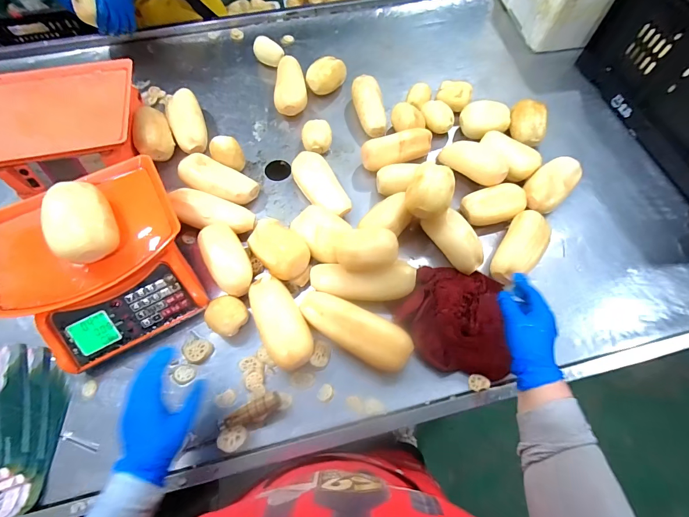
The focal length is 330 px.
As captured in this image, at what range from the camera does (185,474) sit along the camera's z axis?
474 millimetres

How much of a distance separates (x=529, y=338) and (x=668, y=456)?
138.6 centimetres

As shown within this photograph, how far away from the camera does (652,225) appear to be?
0.677 metres

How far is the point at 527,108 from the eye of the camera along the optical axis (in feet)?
2.400

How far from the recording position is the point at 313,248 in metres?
0.592

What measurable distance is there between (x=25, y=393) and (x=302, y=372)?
1.455ft

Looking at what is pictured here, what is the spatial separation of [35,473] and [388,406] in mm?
533

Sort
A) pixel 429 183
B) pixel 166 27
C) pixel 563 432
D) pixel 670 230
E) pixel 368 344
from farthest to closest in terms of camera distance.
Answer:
pixel 166 27
pixel 670 230
pixel 429 183
pixel 368 344
pixel 563 432

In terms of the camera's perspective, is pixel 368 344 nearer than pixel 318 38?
Yes

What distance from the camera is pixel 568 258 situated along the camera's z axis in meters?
0.640

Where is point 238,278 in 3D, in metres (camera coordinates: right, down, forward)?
(-0.183, 0.035, 0.570)

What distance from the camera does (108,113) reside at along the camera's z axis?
78.5 centimetres

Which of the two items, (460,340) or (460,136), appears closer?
(460,340)

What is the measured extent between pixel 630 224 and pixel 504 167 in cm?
29.2

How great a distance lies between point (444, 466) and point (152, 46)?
171.3 cm

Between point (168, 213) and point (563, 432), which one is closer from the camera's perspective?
point (563, 432)

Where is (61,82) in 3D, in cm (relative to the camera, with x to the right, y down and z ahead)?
(-60.5, -37.5, 70.1)

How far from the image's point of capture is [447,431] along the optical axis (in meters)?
1.311

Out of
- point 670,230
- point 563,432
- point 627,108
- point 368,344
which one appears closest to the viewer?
point 563,432

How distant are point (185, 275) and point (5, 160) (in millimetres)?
442

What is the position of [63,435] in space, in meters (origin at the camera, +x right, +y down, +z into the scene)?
(-0.435, 0.273, 0.508)

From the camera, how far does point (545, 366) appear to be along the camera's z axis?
419mm

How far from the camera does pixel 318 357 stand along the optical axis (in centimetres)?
55.4
